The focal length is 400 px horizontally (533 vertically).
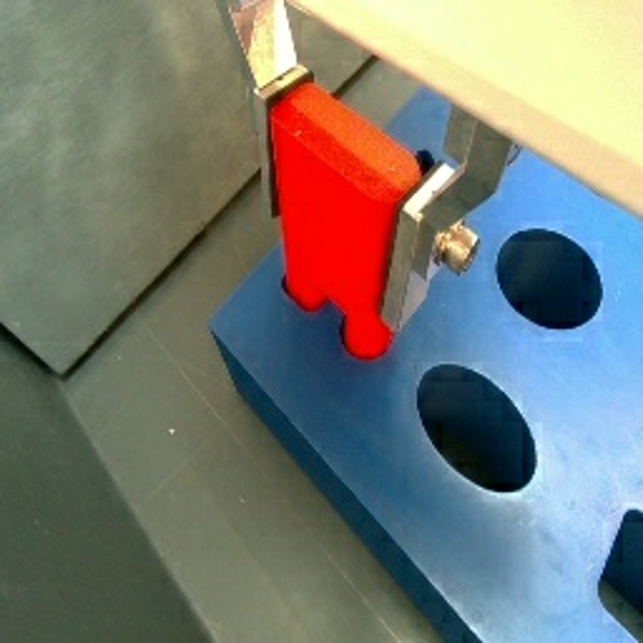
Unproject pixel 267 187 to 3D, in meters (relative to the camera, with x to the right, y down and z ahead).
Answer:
(-0.017, -0.038, 0.144)

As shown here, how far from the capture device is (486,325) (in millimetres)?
167

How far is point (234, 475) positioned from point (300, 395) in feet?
0.206

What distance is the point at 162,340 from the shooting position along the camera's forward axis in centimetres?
24.2

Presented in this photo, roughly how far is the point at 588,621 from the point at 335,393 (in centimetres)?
9.8

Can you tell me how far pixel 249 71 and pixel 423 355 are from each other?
104 millimetres

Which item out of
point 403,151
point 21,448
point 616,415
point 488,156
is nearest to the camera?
point 488,156

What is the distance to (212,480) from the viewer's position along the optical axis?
20.0 centimetres

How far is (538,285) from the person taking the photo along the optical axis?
0.692 ft

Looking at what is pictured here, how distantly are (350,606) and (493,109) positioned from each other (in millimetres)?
157

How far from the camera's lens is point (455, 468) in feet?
0.625

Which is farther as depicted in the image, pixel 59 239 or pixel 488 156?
pixel 59 239

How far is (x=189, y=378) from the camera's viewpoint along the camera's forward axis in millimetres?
228

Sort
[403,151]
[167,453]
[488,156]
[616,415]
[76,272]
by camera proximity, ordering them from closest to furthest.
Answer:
1. [488,156]
2. [403,151]
3. [616,415]
4. [167,453]
5. [76,272]

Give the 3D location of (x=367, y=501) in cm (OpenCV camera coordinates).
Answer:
(1.9, 4.8, 14.1)

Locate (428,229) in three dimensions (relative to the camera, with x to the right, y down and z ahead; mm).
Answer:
(31, -19, 106)

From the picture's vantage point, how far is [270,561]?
0.180m

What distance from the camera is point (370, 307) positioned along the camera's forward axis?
139 millimetres

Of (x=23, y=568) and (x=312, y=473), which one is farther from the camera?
(x=312, y=473)

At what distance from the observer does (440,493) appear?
140 millimetres

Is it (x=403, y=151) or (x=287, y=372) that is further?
(x=287, y=372)

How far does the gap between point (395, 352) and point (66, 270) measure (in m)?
0.194
